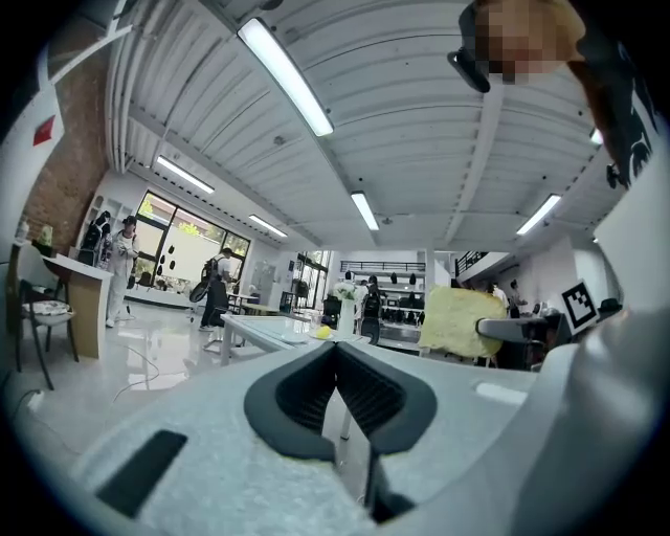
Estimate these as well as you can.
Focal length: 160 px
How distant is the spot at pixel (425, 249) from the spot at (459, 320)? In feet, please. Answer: about 14.4 feet
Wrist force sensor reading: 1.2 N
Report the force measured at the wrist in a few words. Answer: 1.2 N
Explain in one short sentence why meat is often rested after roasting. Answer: Resting lets the juices settle, so less liquid runs out when the meat is cut.
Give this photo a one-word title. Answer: Workspace
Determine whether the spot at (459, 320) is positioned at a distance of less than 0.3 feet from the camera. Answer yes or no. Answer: no
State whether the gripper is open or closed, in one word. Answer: Open
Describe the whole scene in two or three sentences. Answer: A fisheye view looks past a dark gripper into a bright indoor room with a white ridged ceiling and long strip lights. There are tables, a chair, shelves and several people, with large windows on the left. White flowers stand in a vase near the middle, and a pale yellow object is to their right.
